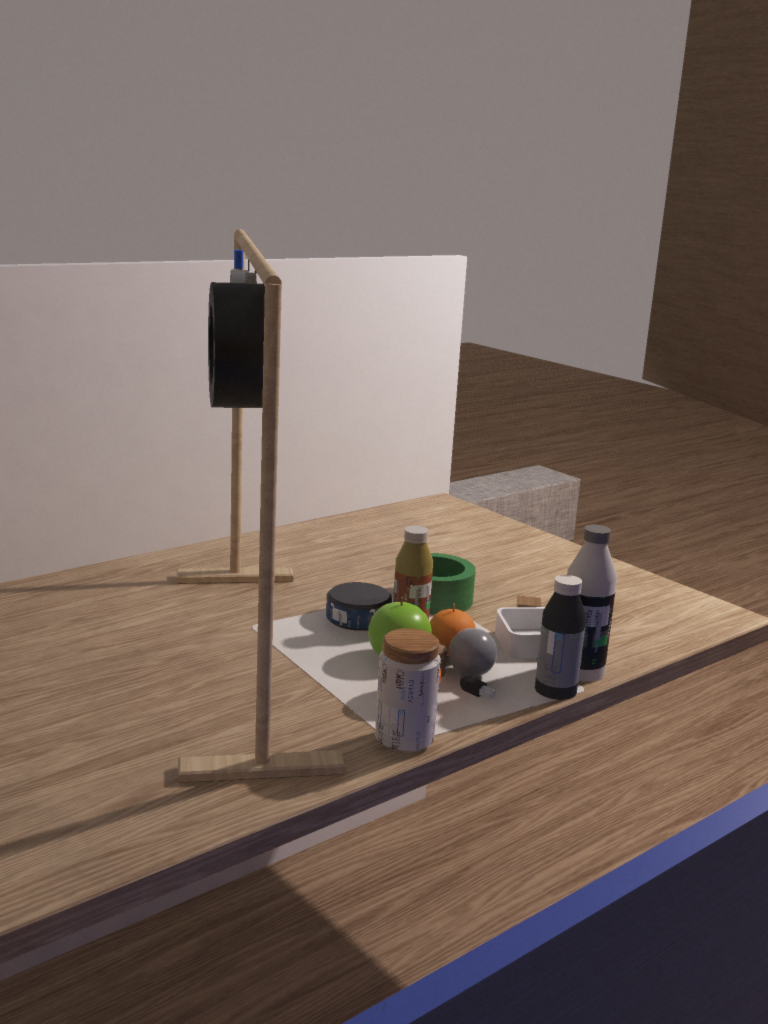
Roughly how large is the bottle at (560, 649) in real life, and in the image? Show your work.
True size ~ 14.2 cm
Edge pixels: (555, 698), (568, 575)
Apparent size = sqrt((568 - 555)**2 + (698 - 575)**2) = 124 px
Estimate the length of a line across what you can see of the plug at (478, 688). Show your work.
True size ~ 4.4 cm
Edge pixels: (460, 679), (494, 696)
Apparent size = sqrt((494 - 460)**2 + (696 - 679)**2) = 38 px
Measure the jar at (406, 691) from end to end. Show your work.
True size ~ 12.4 cm
Edge pixels: (402, 752), (412, 628)
Apparent size = sqrt((412 - 402)**2 + (752 - 628)**2) = 124 px
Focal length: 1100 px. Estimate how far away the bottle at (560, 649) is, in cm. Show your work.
Depth = focal length * true size / apparent size = 1100 * 14.2 / 124 = 126.0 cm
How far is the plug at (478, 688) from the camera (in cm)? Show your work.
Depth = focal length * true size / apparent size = 1100 * 4.4 / 38 = 127.4 cm
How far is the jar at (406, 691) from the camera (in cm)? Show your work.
Depth = focal length * true size / apparent size = 1100 * 12.4 / 124 = 110.0 cm
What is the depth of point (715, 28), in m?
5.754
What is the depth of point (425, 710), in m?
1.098
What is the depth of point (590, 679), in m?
1.289
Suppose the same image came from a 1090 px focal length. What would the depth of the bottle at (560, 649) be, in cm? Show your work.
Depth = focal length * true size / apparent size = 1090 * 14.2 / 124 = 124.8 cm
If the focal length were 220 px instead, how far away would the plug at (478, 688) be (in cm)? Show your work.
Depth = focal length * true size / apparent size = 220 * 4.4 / 38 = 25.5 cm
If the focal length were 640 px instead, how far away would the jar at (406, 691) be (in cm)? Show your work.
Depth = focal length * true size / apparent size = 640 * 12.4 / 124 = 64.0 cm
